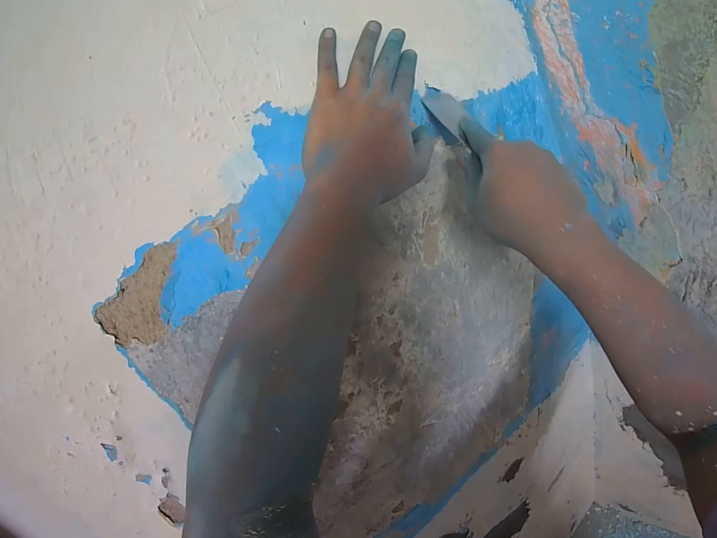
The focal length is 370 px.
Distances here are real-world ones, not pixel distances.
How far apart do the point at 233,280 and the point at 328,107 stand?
0.145 metres

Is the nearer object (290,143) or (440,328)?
(290,143)

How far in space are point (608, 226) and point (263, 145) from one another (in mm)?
496

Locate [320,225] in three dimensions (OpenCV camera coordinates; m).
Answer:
(-0.023, -0.026, 0.223)

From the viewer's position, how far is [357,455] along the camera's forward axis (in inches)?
13.77

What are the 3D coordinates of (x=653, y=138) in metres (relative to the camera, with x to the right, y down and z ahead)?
(0.360, -0.163, 0.330)

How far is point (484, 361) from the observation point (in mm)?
445

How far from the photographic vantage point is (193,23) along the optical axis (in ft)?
0.679

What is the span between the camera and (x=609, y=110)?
0.362 metres

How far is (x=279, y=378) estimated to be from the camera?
182mm

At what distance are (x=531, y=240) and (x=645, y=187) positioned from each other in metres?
0.312

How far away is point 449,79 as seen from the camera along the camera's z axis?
0.341 m

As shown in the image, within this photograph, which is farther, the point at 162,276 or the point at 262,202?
the point at 262,202

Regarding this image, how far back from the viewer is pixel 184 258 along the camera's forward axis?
240mm

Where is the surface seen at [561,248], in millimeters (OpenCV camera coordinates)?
(134, -13, 220)

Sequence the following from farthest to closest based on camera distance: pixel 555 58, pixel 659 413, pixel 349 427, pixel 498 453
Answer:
1. pixel 498 453
2. pixel 555 58
3. pixel 349 427
4. pixel 659 413

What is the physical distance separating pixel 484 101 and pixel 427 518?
555 mm

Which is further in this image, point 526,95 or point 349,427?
point 526,95

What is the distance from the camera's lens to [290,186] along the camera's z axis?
27.8 cm

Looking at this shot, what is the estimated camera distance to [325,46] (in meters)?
0.260

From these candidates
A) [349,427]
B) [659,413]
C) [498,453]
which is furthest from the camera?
[498,453]

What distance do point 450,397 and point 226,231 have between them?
318 mm

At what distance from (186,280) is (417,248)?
0.215 meters
